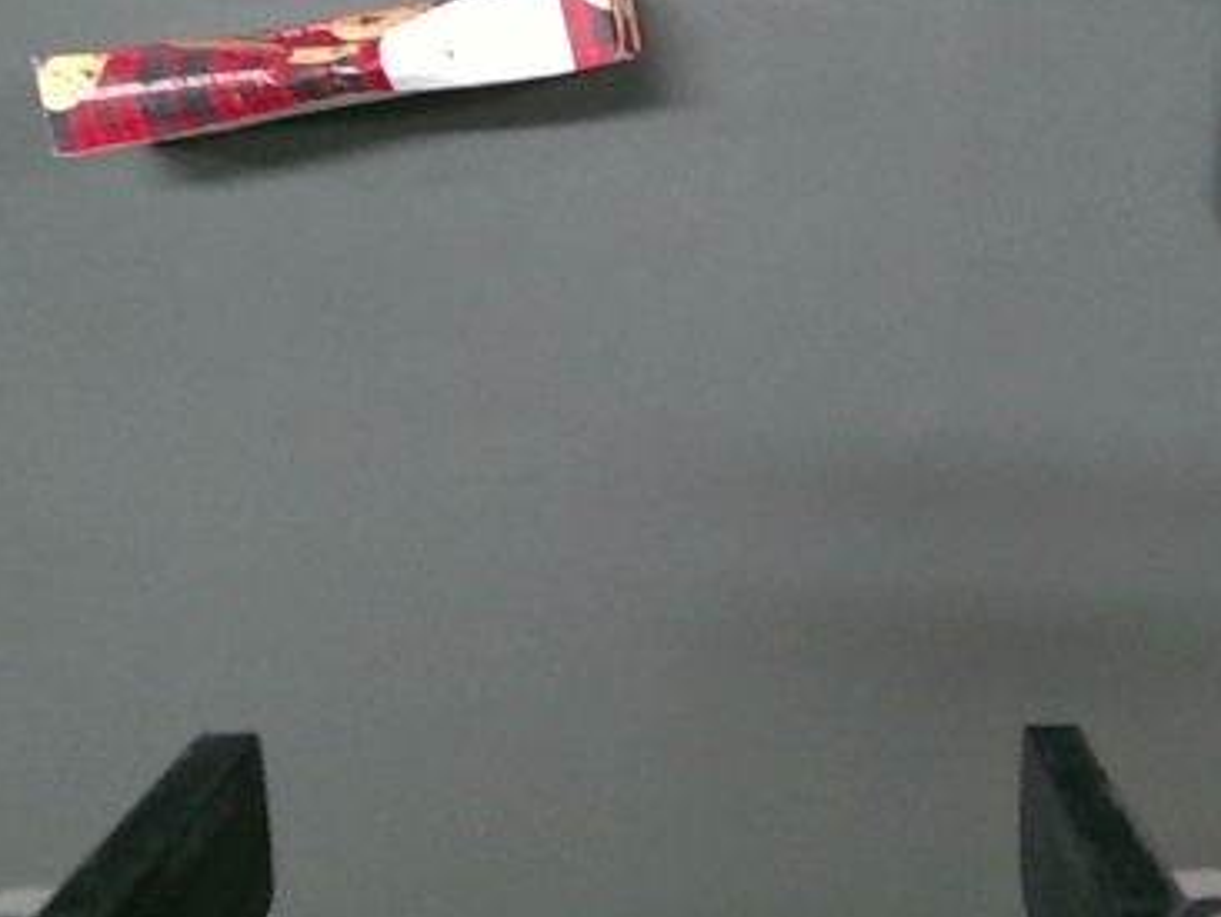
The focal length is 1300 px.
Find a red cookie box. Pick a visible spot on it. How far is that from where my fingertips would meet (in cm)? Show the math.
Where the fingertips would meet: at (633, 735), depth ≈ 16.3 cm
Red cookie box: at (338, 58), depth ≈ 53.5 cm
Forward = object depth - fingertip depth = 53.5 - 16.3 = 37.2 cm
Right of the fingertips ≈ -15.0 cm
Down from the fingertips ≈ -16.1 cm
Total distance = √(forward² + right² + down²) = √(37.2² + (-15.0)² + (-16.1)²) = 43.2 cm
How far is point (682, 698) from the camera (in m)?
0.628
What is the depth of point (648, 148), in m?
0.592
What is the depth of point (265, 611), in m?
0.626
